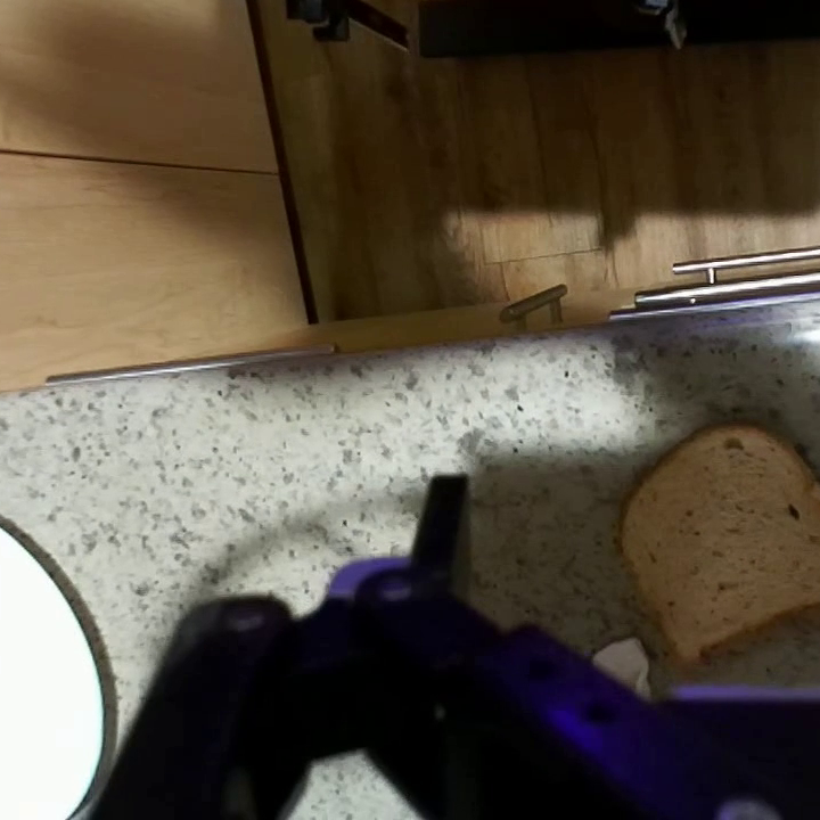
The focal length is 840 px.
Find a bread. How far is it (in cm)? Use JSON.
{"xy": [744, 550], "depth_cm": 35.0}
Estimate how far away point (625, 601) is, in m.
0.381
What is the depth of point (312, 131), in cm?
130.0
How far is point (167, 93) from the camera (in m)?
1.007
